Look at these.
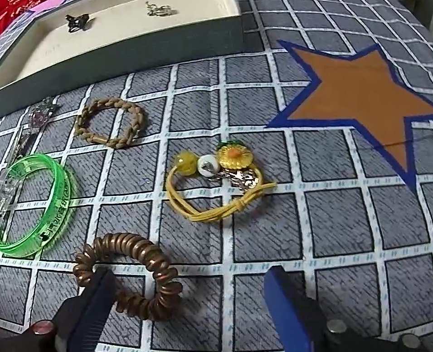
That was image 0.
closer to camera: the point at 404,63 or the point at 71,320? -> the point at 71,320
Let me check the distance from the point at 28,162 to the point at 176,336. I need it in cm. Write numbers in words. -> seventeen centimetres
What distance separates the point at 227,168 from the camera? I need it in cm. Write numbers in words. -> fifteen centimetres
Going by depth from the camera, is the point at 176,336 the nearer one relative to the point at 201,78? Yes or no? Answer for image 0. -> yes
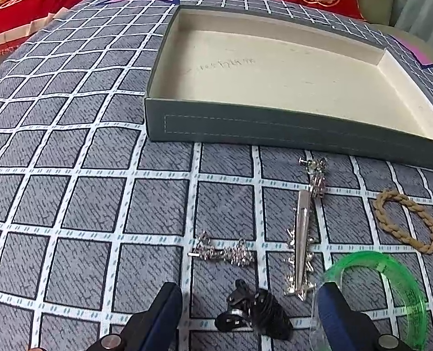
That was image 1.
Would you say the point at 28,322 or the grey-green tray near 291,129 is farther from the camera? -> the grey-green tray near 291,129
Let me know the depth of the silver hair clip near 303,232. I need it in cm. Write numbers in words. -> fourteen centimetres
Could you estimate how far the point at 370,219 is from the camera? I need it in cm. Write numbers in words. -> sixteen centimetres
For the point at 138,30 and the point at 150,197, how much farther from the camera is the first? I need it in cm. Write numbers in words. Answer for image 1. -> fifteen centimetres
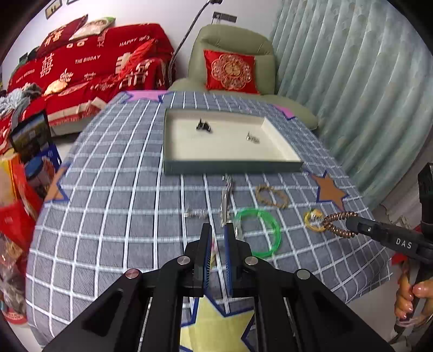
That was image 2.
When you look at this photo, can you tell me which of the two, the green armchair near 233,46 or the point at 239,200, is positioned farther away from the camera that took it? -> the green armchair near 233,46
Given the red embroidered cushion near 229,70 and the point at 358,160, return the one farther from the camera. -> the red embroidered cushion near 229,70
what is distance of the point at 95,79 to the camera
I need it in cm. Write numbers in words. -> eighty-eight centimetres
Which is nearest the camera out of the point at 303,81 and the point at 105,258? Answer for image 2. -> the point at 105,258
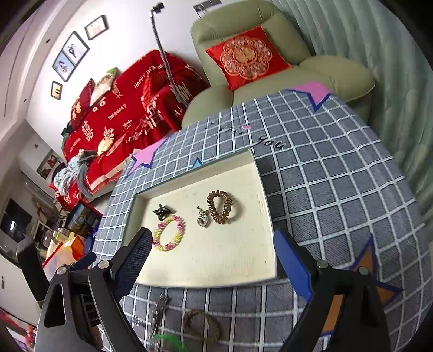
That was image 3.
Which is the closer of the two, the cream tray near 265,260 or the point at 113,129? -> the cream tray near 265,260
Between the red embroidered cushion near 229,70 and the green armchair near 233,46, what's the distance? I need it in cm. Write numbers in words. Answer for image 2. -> thirty-four centimetres
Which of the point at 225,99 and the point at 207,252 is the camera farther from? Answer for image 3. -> the point at 225,99
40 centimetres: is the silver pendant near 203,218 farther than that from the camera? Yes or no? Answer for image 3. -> no
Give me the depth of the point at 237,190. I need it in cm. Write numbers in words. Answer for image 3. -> twenty-eight centimetres
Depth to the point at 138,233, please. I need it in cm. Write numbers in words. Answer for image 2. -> twenty centimetres
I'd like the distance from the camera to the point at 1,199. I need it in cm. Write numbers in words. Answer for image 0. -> sixteen centimetres
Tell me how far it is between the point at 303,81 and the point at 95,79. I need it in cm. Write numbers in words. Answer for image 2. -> one hundred seventy-one centimetres
